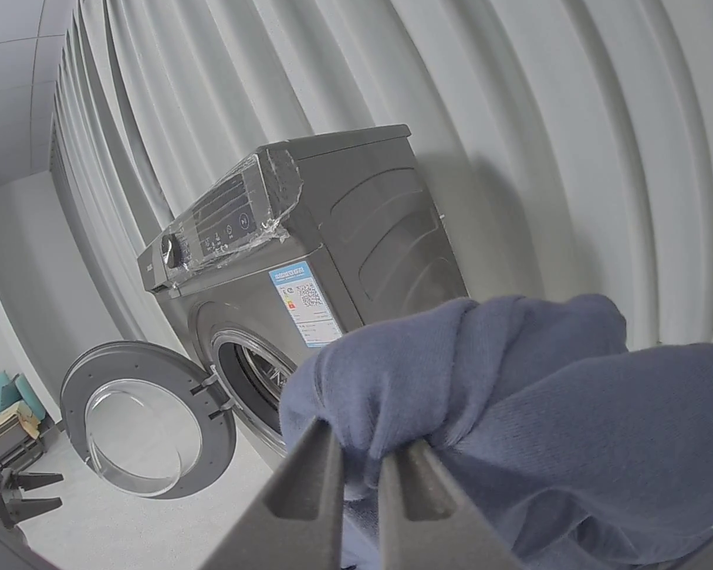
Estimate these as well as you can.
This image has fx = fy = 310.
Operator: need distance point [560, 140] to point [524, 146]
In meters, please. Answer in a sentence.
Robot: From point [560, 140] to point [524, 146] it is 0.107 meters.
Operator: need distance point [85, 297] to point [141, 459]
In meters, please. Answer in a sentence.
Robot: From point [85, 297] to point [141, 459] it is 4.121 meters.
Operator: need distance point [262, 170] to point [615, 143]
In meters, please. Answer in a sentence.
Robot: From point [262, 170] to point [615, 143] it is 0.707 meters.
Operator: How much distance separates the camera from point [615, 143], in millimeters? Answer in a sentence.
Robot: The depth of point [615, 143] is 486 millimeters.
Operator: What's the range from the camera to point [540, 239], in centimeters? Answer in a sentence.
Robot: From where the picture was taken, point [540, 239] is about 68.1 centimeters away.
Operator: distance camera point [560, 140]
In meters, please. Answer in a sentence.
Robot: Point [560, 140] sits 0.605 meters from the camera.
